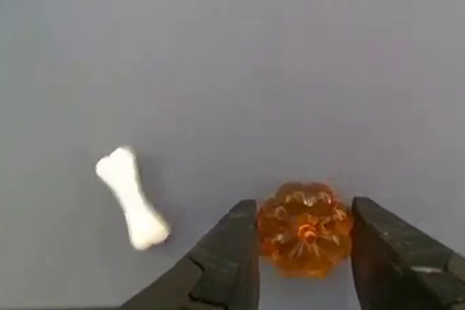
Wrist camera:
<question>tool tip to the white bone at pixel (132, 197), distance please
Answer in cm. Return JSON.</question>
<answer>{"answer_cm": 4.2}</answer>
